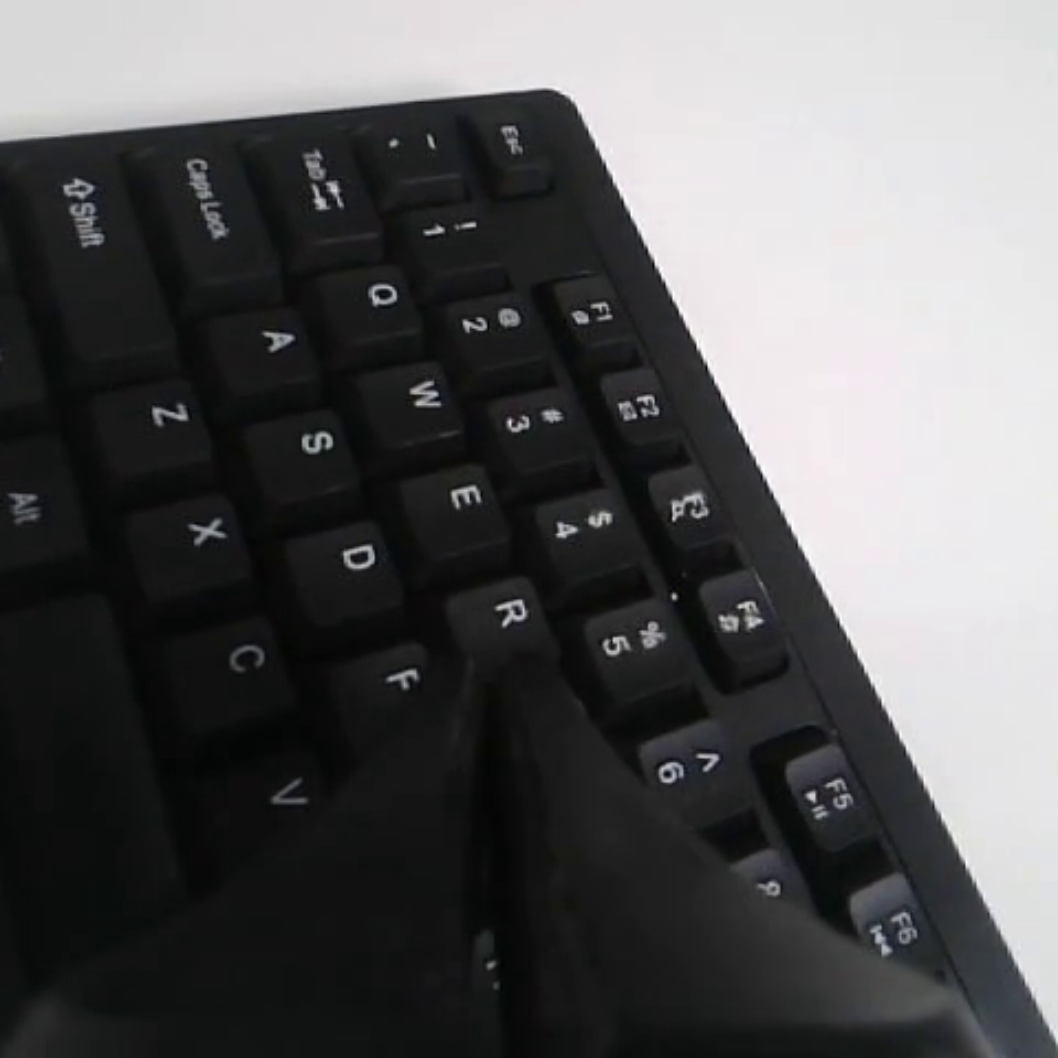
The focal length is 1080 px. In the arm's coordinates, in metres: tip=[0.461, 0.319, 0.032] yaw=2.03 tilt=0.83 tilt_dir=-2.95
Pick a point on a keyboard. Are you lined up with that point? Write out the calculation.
Keyboard: at (195, 430)
Where the gripper would land if it went straight down: (427, 819)
Offset right in the image ≈ -0.036 m
Offset up in the image ≈ 0.052 m
Image right, in the arm's axes = (cos(yaw), sin(yaw)) = (cos(2.03), sin(2.03)) = (-0.443, 0.896)
Image up, in the arm's axes = (-sin(yaw), cos(yaw)) = (-0.896, -0.443)
Move = offset right × image right + offset up × image up = -0.036 × (-0.443, 0.896) + 0.052 × (-0.896, -0.443) = (-0.031, -0.055) m
Target = tip + move = (0.461, 0.319) + (-0.031, -0.055) = (0.430, 0.264) m
Distance to move = √((-0.031)² + (-0.055)²) = 0.063 m
Lined up (within 0.02 m)? 0.063 ≥ 0.02, so no
